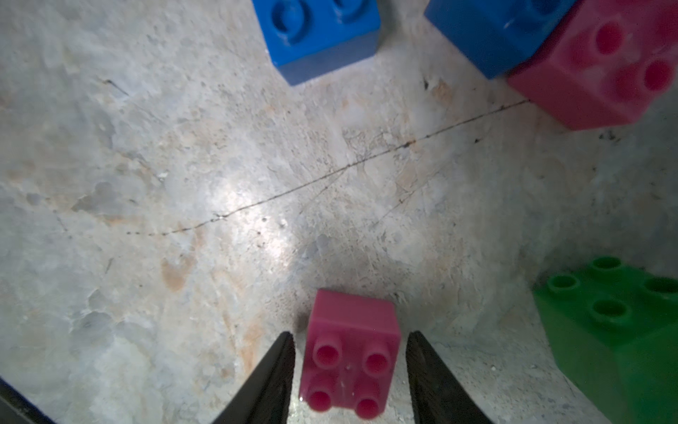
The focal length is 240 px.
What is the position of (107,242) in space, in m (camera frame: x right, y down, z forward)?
(-0.095, 0.012, 0.095)

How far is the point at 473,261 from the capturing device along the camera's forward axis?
9.6 cm

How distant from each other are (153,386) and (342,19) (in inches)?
6.15

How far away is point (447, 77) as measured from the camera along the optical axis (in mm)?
84

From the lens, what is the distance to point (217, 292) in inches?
3.87

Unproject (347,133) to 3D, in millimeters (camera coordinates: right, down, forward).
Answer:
(1, -26, 87)

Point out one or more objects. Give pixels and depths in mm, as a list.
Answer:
- pink square brick (352, 352): 83 mm

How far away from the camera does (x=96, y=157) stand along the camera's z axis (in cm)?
8.9

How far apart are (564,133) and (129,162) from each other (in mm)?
160

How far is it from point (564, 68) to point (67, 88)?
0.524 feet

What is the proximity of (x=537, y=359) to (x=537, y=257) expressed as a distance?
0.147 ft

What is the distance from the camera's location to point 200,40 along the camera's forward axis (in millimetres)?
81

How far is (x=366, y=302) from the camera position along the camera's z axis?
0.095 meters

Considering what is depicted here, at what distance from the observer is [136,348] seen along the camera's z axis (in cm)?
10.4

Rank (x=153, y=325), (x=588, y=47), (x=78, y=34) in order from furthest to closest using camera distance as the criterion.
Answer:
(x=153, y=325) > (x=78, y=34) > (x=588, y=47)

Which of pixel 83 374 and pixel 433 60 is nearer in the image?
pixel 433 60

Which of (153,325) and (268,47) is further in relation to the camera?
(153,325)

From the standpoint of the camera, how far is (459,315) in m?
0.100
